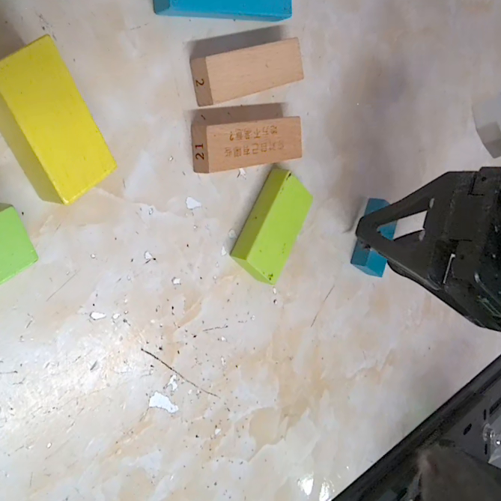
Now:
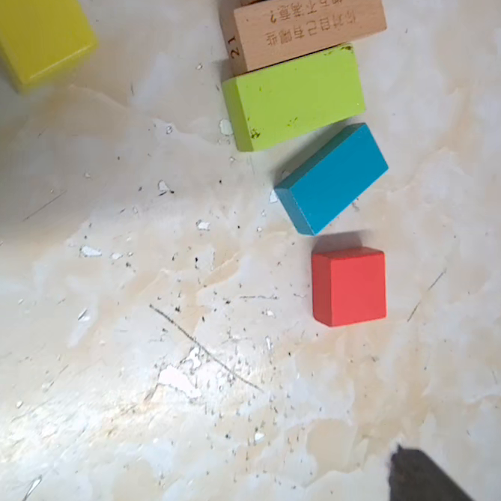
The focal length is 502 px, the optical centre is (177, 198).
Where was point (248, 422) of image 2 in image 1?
[210, 422]
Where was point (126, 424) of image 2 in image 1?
[127, 442]
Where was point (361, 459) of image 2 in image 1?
[284, 432]
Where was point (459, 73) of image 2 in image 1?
[340, 141]
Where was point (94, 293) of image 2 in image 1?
[101, 348]
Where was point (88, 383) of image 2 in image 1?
[99, 417]
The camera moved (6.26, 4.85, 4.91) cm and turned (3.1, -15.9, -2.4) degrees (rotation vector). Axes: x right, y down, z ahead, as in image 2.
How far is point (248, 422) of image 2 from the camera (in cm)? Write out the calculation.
Match in image 1: (210, 422)
Lens distortion: small, but non-square pixels can throw off triangulation
Depth by eye ≈ 22.9 cm
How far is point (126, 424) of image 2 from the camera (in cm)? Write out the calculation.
Match in image 1: (127, 442)
Lens distortion: small, but non-square pixels can throw off triangulation
Depth by eye ≈ 21.0 cm
